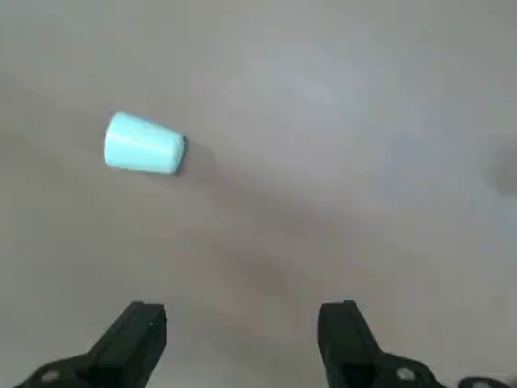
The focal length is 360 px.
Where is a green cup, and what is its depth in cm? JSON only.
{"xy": [144, 144], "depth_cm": 45.4}
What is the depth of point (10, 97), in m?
0.512
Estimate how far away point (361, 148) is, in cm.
48.7
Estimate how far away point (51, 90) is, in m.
0.506
